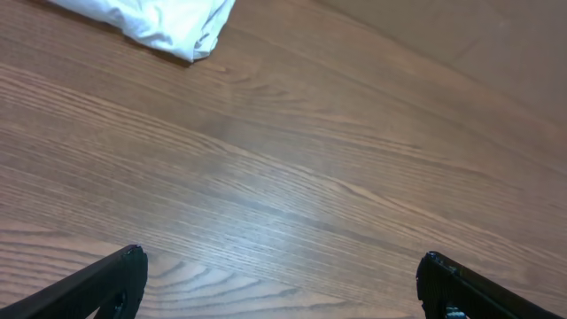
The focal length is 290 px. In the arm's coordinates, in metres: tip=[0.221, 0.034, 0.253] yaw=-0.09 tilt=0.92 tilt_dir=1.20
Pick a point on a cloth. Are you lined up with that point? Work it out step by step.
Cloth: at (175, 26)
Where the gripper would land if lowered straight down: (200, 278)
Gap right in the picture ≈ -0.077 m
Gap up in the picture ≈ 0.311 m
Picture right, in the arm's axes = (cos(yaw), sin(yaw)) = (cos(-0.09), sin(-0.09)) = (0.996, -0.090)
Picture up, in the arm's axes = (-sin(yaw), cos(yaw)) = (0.090, 0.996)
Move = gap right · picture right + gap up · picture up = -0.077 · (0.996, -0.090) + 0.311 · (0.090, 0.996) = (-0.049, 0.317) m
Goal = tip + move = (0.221, 0.034) + (-0.049, 0.317) = (0.172, 0.351) m
Length of the move = √((-0.049)² + 0.317²) = 0.321 m
Lined up (within 0.02 m)? 0.321 ≥ 0.02, so no
